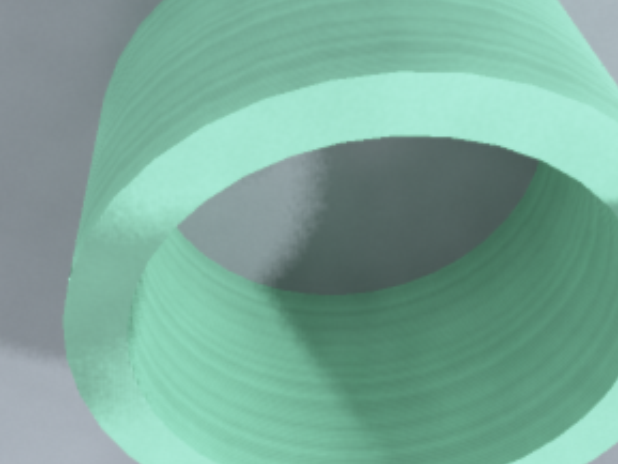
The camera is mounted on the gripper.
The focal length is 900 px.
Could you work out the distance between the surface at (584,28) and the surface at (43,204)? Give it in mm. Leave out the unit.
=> 107
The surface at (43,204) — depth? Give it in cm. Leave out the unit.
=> 17.6
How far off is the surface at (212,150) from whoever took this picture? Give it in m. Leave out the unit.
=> 0.112
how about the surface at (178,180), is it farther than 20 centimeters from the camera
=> nope
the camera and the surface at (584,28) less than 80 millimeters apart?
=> nope
